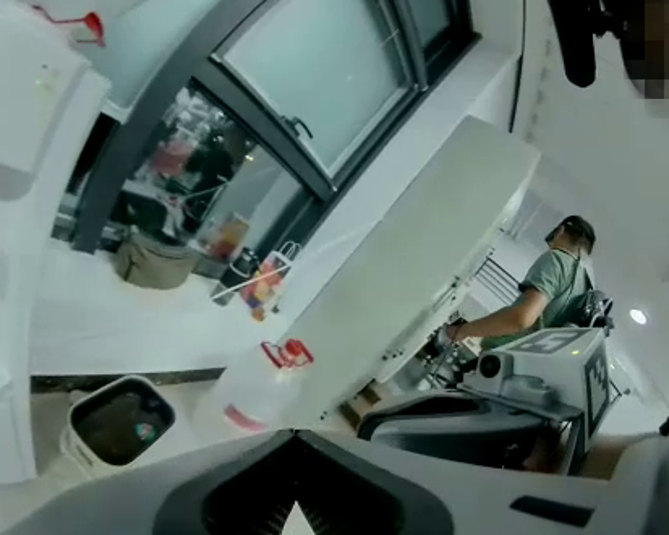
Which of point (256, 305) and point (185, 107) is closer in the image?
point (185, 107)

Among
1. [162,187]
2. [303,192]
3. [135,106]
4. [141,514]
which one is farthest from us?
[303,192]

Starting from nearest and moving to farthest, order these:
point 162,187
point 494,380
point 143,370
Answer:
point 494,380 → point 143,370 → point 162,187

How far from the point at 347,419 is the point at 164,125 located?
6.411 ft

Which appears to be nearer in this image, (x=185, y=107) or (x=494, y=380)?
(x=494, y=380)

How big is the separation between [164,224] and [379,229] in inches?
39.52

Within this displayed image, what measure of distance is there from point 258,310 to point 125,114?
2.925 ft

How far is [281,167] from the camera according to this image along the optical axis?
48.98 inches

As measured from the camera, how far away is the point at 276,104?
2.774ft

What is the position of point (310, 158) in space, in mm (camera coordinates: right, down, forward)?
(-96, -484, 1056)

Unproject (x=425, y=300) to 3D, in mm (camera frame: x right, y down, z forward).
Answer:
(387, 134, 1025)

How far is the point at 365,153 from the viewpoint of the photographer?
4.145ft

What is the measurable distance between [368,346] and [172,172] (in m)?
1.132

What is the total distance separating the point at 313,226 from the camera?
4.262 ft

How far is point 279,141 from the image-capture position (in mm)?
904

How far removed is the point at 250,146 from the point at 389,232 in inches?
29.44

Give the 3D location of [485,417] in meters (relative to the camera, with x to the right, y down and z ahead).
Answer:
(0.081, 0.073, 0.104)

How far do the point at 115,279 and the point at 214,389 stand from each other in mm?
507

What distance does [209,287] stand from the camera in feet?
3.206

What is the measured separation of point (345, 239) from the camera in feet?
4.044

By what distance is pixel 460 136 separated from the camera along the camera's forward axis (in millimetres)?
1143

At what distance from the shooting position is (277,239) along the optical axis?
4.459 ft

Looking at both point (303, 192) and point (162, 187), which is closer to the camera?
point (162, 187)
